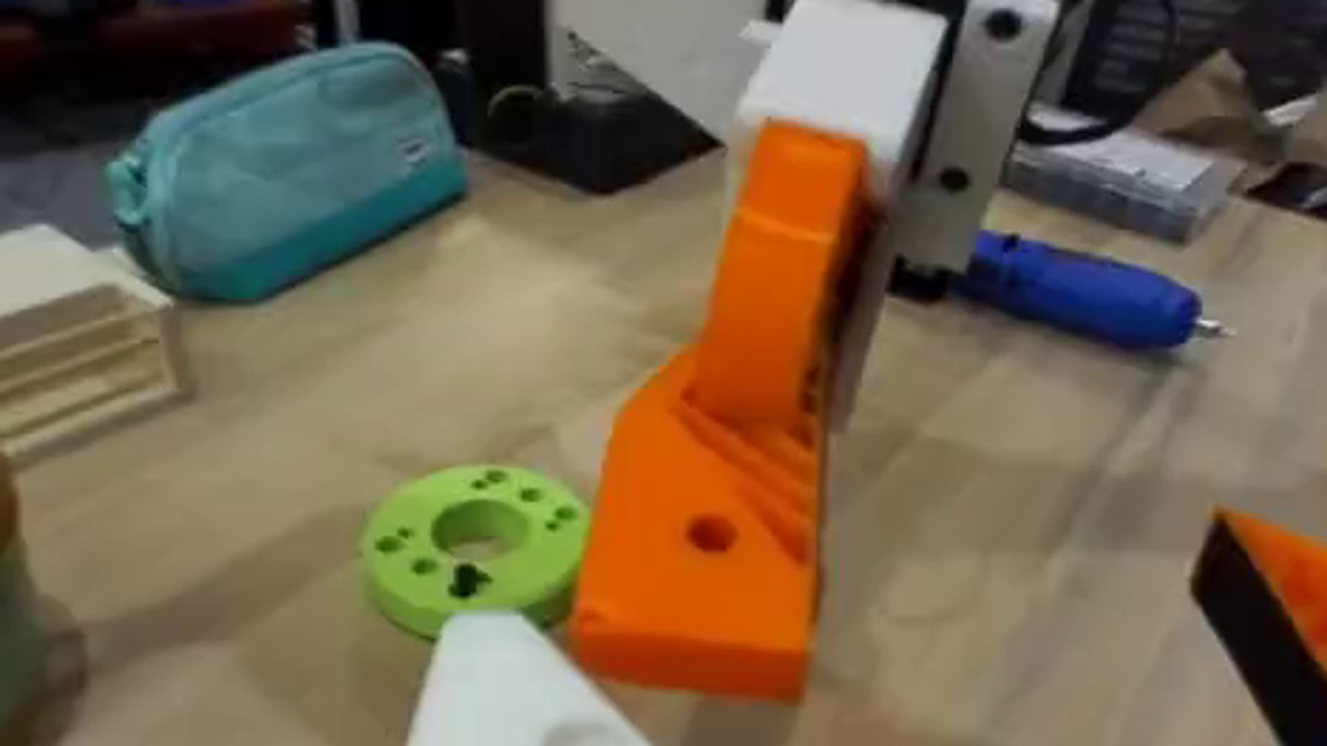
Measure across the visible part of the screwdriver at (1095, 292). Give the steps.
Real size ≈ 4.5 cm
Opposite edges: (1083, 336), (1105, 260)
Size in the image = √((1105 − 1083)² + (336 − 260)²) = 79 px
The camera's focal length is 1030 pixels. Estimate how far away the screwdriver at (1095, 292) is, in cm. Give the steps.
Depth = focal length × real size ÷ size in the image = 1030 × 4.5 ÷ 79 = 58.7 cm
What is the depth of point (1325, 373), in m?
0.62
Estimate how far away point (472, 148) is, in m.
0.77
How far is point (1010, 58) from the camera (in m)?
0.23
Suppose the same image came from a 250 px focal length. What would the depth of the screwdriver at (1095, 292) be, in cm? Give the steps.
Depth = focal length × real size ÷ size in the image = 250 × 4.5 ÷ 79 = 14.2 cm
